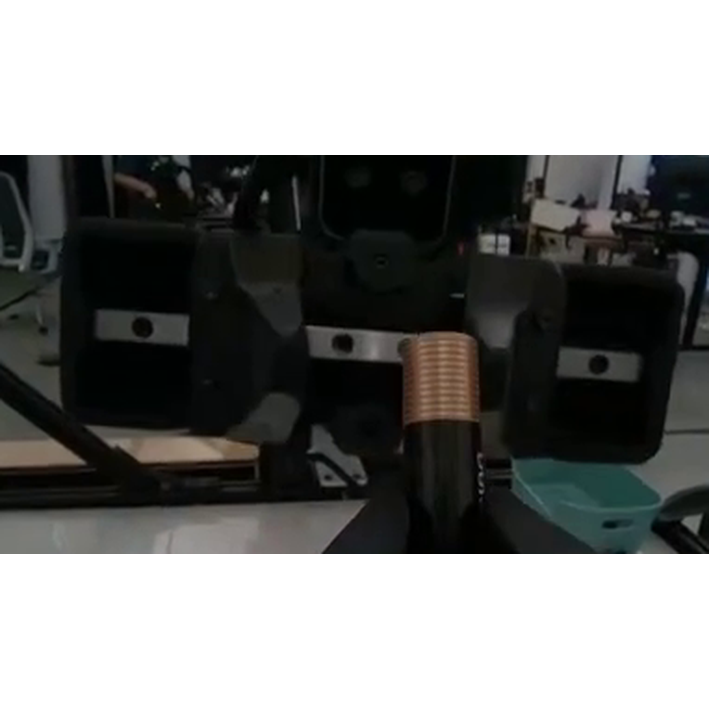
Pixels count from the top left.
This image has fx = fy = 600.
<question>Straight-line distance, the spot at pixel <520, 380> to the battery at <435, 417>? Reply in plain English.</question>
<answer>Close to 2.9 inches.</answer>
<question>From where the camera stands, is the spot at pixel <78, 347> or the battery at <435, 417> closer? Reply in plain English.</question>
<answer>The battery at <435, 417> is nearer.</answer>
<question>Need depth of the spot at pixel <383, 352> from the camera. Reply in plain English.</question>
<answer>It's 7.3 inches away.</answer>
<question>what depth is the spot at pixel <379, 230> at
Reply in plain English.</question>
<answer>Estimated at 7.9 inches.</answer>
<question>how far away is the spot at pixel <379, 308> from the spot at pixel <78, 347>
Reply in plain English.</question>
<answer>It comes to 3.7 inches.</answer>
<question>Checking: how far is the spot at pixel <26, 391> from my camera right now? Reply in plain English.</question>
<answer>Close to 21.3 inches.</answer>
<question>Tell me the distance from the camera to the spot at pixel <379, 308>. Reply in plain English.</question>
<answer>About 7.6 inches from the camera.</answer>
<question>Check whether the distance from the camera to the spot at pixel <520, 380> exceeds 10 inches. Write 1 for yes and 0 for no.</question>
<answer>0</answer>
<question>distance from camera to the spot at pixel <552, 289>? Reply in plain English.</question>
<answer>6.8 inches from the camera.</answer>
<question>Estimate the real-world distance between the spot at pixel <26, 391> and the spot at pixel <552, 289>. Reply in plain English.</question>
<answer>My estimate is 19.9 inches.</answer>
